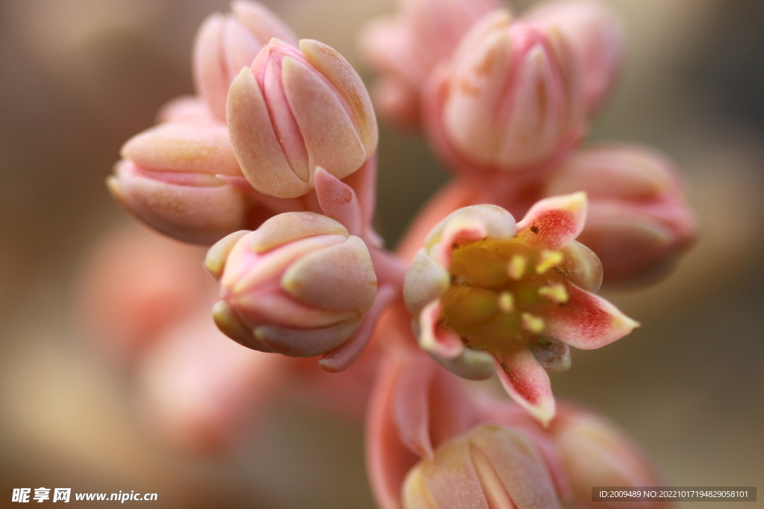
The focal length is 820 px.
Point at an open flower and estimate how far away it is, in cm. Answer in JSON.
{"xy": [512, 295], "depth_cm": 4.1}
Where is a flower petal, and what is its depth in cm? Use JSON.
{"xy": [587, 320], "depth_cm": 4.0}
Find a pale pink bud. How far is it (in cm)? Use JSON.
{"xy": [293, 284], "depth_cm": 3.8}
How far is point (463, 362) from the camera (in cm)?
3.7
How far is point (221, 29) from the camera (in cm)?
4.7
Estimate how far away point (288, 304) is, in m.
0.038
